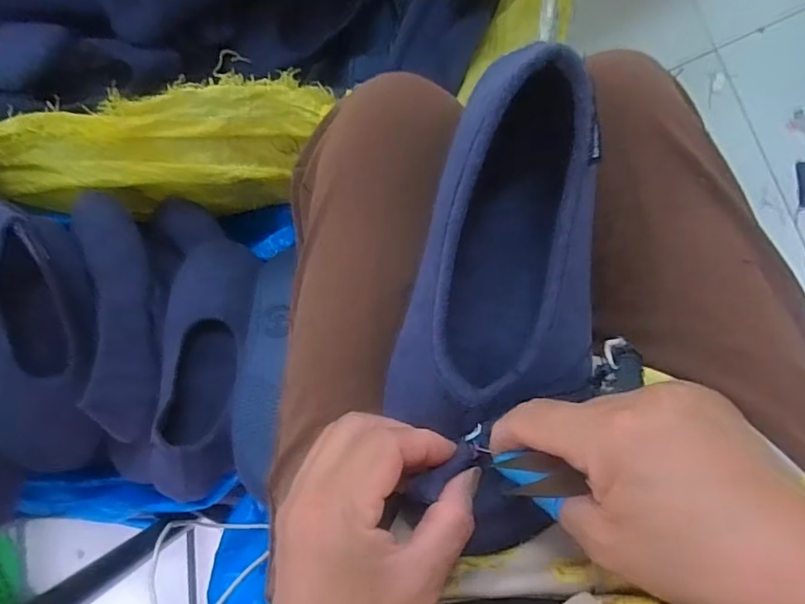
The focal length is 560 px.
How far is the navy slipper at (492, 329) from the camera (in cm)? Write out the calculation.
Edges: (591, 97), (469, 551)
Actual size parallel to the image plane ≈ 23.2 cm
Size in the image = sqrt((591 - 469)^2 + (551 - 97)^2) = 470 px
Distance from the camera = focal length * actual size / size in the image = 560 * 23.2 / 470 = 27.6 cm
